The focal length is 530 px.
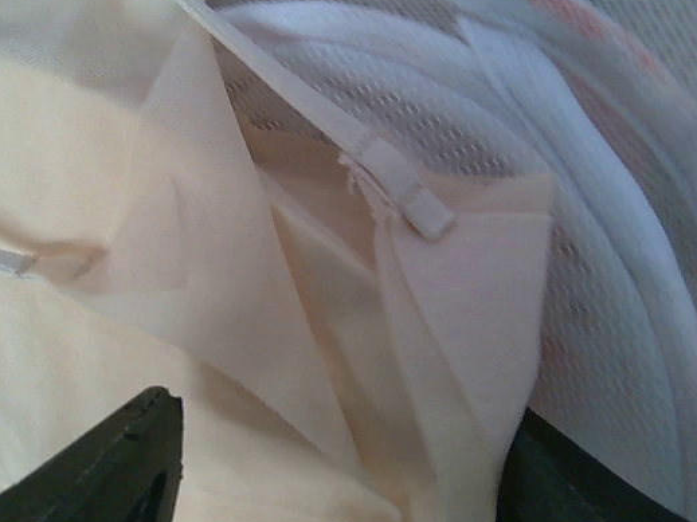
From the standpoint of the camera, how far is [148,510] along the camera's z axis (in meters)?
0.086

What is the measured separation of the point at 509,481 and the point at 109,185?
0.296 feet

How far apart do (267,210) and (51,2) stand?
0.061m

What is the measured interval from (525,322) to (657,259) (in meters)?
0.034

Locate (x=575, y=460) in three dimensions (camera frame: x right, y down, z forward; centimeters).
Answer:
(2.8, 2.5, 6.8)

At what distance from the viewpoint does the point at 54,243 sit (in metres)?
0.110

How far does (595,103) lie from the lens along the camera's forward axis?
0.094m

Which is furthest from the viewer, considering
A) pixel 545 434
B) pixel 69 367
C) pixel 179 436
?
pixel 69 367

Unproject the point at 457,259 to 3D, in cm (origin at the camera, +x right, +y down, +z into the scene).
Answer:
(1.7, 0.0, 8.2)

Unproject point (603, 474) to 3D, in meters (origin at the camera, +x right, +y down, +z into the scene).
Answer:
(0.030, 0.025, 0.065)

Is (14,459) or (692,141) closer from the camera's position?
(692,141)

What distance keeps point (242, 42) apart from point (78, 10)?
3.5 centimetres

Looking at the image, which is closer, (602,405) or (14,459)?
(602,405)

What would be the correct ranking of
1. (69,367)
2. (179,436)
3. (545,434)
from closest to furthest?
(545,434), (179,436), (69,367)

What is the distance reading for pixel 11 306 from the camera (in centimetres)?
12.1

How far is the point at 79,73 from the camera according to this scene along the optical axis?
0.098 metres

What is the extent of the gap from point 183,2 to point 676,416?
12.1cm

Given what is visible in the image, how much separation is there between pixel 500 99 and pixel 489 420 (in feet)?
0.178

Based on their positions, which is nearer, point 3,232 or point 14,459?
point 3,232

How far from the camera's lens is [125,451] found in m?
0.078

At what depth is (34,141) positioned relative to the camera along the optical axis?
0.105 meters

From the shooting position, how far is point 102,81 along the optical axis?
9.8 cm

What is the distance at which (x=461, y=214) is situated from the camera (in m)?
0.084
